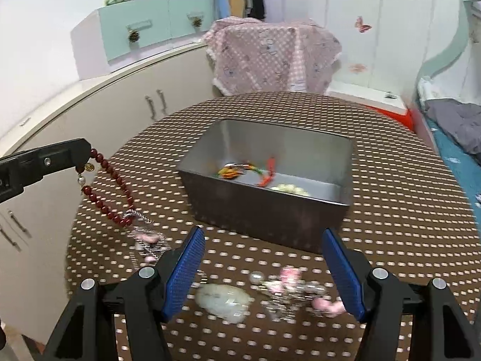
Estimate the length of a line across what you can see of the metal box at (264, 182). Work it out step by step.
Real size: about 11.5 cm
Endpoints: (253, 237), (276, 124)
Size in the image = sqrt((276 - 253)^2 + (237 - 124)^2) = 115 px
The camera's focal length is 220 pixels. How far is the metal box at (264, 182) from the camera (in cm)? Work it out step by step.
Distance = focal length * real size / size in the image = 220 * 11.5 / 115 = 22.0 cm
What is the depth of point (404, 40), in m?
1.083
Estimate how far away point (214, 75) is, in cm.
107.2
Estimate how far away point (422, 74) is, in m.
1.150
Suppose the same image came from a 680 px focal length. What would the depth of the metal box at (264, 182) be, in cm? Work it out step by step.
Distance = focal length * real size / size in the image = 680 * 11.5 / 115 = 68.0 cm
